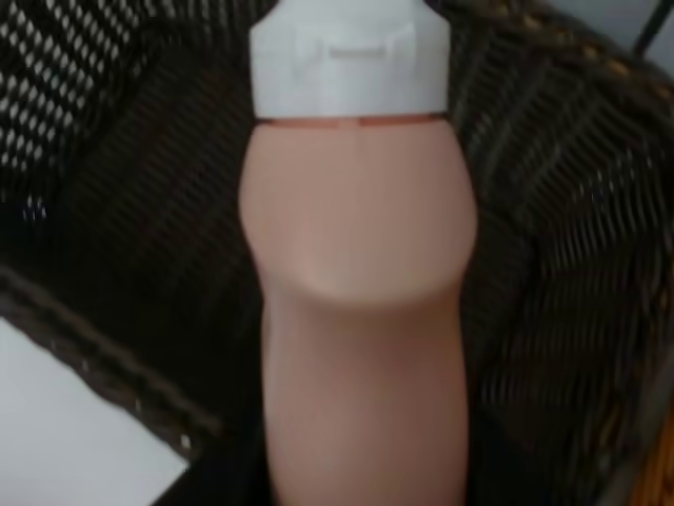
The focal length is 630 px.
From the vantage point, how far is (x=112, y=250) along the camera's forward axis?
0.37 meters

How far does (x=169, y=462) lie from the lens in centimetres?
29.1

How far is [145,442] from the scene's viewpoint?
29.3 centimetres

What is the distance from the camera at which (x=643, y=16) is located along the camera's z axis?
14.78 inches

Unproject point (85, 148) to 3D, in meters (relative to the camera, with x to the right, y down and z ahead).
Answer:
(-0.152, -0.067, 0.389)

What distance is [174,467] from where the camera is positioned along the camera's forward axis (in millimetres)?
288

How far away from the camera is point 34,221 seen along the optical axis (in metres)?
0.38

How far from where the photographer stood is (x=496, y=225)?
0.39 meters

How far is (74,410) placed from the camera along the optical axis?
31.5 cm

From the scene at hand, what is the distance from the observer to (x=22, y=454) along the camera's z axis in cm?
30.7
